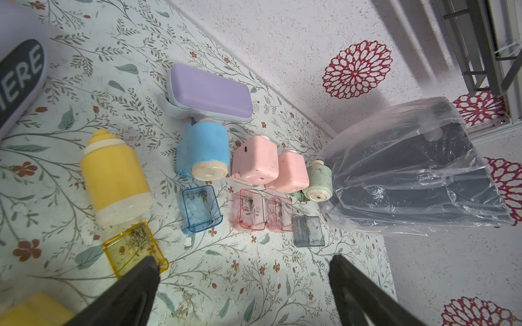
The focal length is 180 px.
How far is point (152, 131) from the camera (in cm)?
27.5
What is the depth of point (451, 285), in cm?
54.9
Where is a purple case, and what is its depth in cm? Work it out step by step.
Position in the image: (204, 94)
Opposite edges: (167, 88), (252, 105)
Size in the image = √((252 − 167)² + (105 − 88)²) = 87 px
Real size ≈ 15.5 cm
Depth = focal length × real size ÷ size in the image = 180 × 15.5 ÷ 87 = 32.1 cm
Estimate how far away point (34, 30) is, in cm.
16.6
